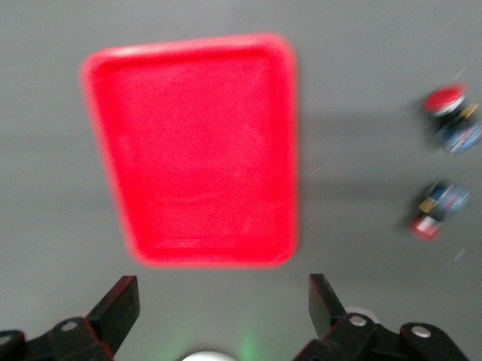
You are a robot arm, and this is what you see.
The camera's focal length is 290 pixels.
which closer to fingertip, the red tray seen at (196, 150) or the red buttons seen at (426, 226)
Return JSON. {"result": "red tray"}
